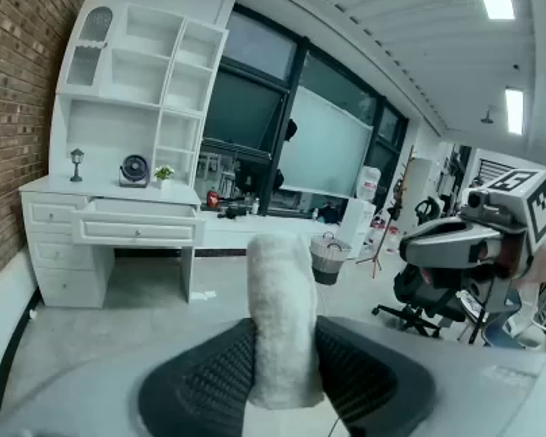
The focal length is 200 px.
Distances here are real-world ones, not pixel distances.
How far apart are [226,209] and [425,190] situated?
131.17 inches

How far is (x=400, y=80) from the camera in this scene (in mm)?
2383

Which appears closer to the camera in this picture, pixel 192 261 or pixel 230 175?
pixel 192 261

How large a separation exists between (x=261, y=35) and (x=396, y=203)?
2483mm

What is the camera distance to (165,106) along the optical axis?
1.136 meters

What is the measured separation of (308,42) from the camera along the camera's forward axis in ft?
6.403

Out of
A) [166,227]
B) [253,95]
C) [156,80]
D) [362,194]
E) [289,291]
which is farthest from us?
[362,194]

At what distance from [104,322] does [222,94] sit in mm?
2124

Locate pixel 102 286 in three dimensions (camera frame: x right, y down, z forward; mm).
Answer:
(-1132, 441, 1085)

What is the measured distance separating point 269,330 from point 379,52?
3.217 meters

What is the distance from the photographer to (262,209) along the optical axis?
2445mm

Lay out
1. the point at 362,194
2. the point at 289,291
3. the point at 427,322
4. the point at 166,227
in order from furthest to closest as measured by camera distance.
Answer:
the point at 362,194
the point at 427,322
the point at 166,227
the point at 289,291

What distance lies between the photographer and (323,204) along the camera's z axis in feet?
10.124

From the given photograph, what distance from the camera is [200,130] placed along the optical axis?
129.2 cm

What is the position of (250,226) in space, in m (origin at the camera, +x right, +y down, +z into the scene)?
(-0.237, 0.086, 2.161)

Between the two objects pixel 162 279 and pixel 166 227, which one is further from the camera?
pixel 162 279

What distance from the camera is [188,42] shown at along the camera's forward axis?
1204 mm

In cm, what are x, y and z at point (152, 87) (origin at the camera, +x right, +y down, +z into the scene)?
(-87.9, -96.0, 122.3)

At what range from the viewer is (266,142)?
2.250 m

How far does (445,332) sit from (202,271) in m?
2.379

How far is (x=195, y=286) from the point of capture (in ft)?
5.063

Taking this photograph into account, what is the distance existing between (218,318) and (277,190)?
67.03 inches

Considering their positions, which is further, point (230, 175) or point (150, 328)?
point (230, 175)
